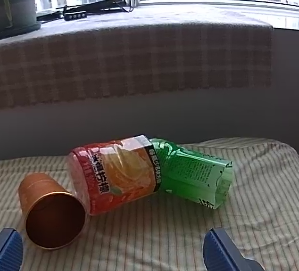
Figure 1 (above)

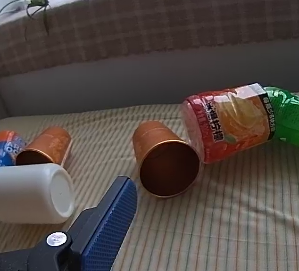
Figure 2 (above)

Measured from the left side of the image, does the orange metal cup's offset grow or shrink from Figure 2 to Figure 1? Shrink
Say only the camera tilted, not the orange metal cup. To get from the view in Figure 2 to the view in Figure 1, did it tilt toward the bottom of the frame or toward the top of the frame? Toward the top of the frame
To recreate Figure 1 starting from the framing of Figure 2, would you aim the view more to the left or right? Right
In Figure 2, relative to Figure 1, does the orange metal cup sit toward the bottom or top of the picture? Top
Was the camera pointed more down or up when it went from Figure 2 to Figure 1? Up
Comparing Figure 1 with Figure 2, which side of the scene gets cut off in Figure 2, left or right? Right
